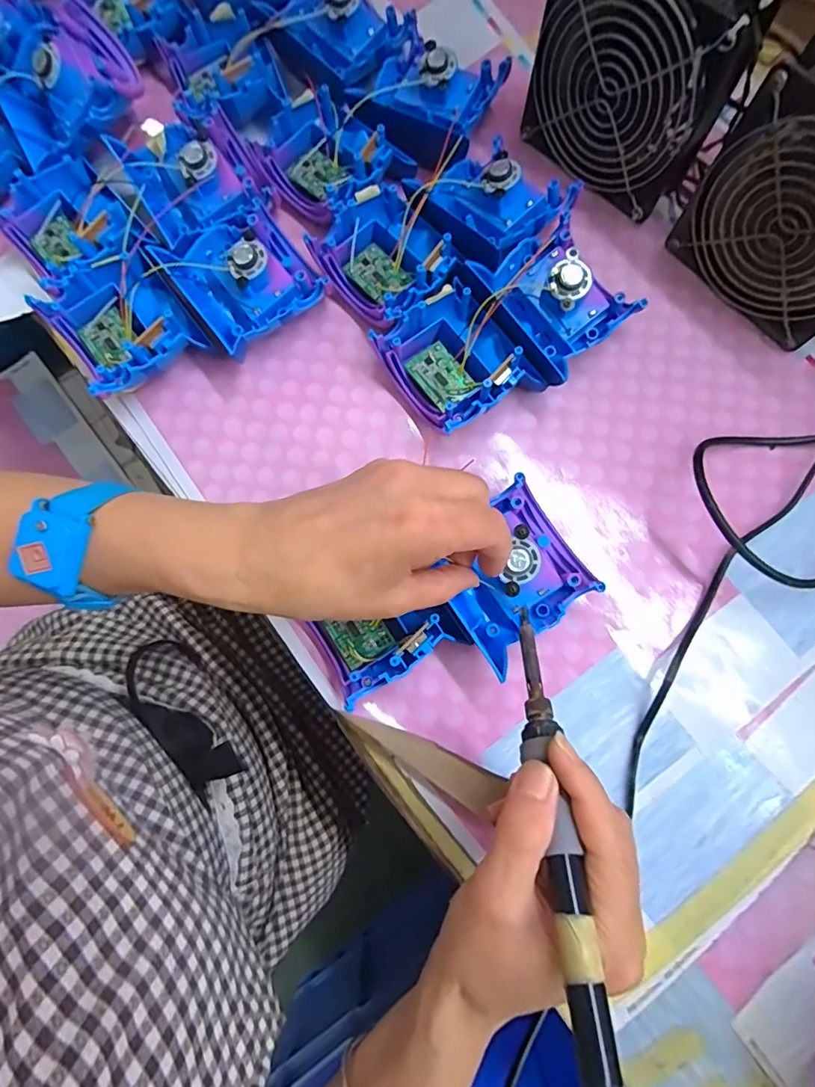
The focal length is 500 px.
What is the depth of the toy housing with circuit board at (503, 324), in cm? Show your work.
Endpoints: (401, 394), (591, 269)
Physical span ≈ 14.8 cm
Apparent span = √((591 - 401)² + (394 - 269)²) = 227 px
Distance from the camera = focal length × physical span / apparent span = 500 × 14.8 / 227 = 32.6 cm
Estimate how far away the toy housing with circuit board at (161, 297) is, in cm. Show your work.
Endpoints: (64, 350), (304, 262)
Physical span ≈ 16.8 cm
Apparent span = √((304 - 64)² + (350 - 262)²) = 256 px
Distance from the camera = focal length × physical span / apparent span = 500 × 16.8 / 256 = 32.8 cm
